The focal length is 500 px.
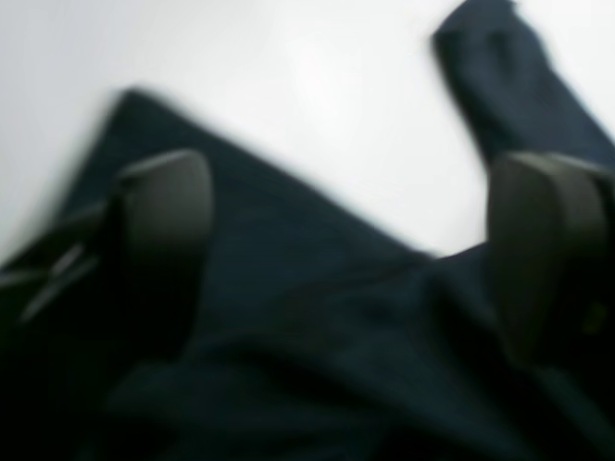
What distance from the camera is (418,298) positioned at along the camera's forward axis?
24.1 centimetres

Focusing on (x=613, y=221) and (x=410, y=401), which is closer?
(x=613, y=221)

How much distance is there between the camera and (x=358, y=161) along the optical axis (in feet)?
0.85

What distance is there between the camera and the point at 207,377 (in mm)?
188

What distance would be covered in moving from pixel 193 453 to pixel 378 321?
3.70 inches

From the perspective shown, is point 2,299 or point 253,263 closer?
point 2,299

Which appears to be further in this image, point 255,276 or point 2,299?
point 255,276

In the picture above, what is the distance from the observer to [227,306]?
0.20m

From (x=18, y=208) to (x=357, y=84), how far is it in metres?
0.17

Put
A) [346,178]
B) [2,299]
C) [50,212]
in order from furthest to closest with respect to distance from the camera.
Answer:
[346,178]
[50,212]
[2,299]

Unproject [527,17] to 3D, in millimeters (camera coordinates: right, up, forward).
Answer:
(170, 165, 369)

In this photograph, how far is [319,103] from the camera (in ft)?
0.83

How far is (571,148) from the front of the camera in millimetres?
347

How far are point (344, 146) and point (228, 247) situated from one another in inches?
3.30

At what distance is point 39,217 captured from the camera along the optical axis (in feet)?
0.60

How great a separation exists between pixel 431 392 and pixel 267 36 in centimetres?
18.8

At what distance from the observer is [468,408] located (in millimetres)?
236

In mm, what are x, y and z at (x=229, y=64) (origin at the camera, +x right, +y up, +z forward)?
(-35, 77, 234)

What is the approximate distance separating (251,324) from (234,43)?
0.427 ft

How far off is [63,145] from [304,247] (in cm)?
10.2

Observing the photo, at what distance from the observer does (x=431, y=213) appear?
27.4 centimetres

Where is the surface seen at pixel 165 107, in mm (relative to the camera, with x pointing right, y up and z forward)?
(-58, 51, 213)

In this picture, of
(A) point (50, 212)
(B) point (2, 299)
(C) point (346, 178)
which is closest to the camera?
(B) point (2, 299)
